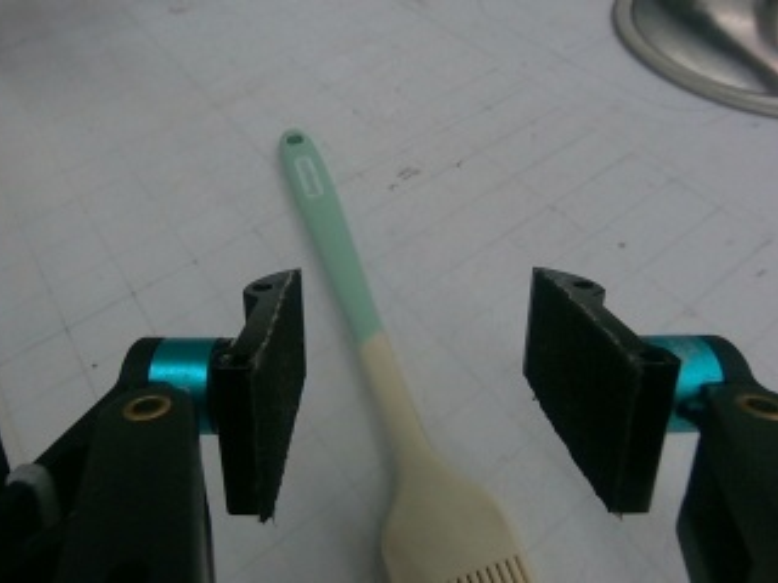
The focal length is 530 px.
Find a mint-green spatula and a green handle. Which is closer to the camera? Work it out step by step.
Mint-green spatula: at (450, 540), depth ≈ 12.4 cm
Green handle: at (307, 173), depth ≈ 21.1 cm
Depths: 12.4 < 21.1
Answer: mint-green spatula
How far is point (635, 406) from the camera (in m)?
0.068
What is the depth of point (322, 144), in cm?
22.5
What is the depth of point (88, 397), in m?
0.159
